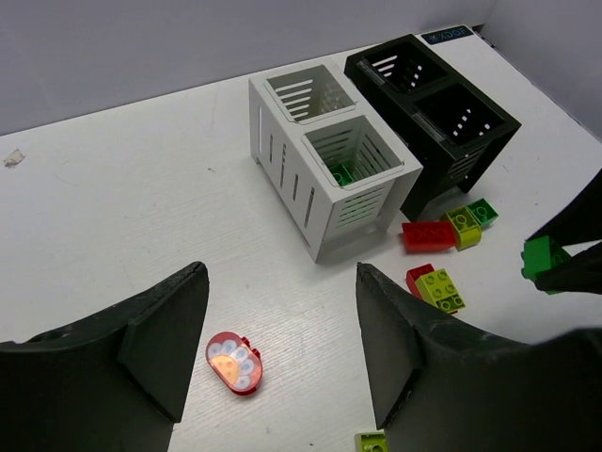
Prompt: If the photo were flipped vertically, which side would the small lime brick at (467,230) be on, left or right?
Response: right

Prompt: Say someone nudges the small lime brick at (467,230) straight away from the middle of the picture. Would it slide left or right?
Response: right

